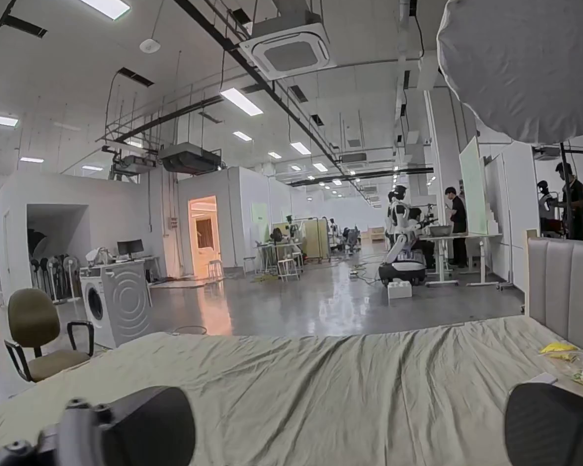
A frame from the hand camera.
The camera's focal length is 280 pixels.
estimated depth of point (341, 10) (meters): 4.28
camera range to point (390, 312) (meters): 2.85
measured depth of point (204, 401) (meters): 0.70
